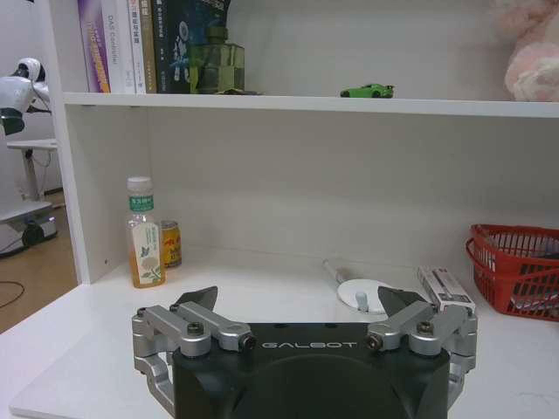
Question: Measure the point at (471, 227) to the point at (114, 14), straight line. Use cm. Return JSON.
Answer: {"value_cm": 76.1}

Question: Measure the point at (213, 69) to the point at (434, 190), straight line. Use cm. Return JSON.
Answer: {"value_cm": 49.5}

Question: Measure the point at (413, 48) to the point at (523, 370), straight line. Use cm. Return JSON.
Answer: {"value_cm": 56.2}

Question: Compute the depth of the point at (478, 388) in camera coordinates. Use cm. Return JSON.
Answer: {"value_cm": 42.8}

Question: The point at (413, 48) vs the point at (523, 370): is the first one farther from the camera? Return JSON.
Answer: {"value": true}

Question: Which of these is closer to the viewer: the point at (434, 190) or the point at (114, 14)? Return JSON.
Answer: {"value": "point at (114, 14)"}

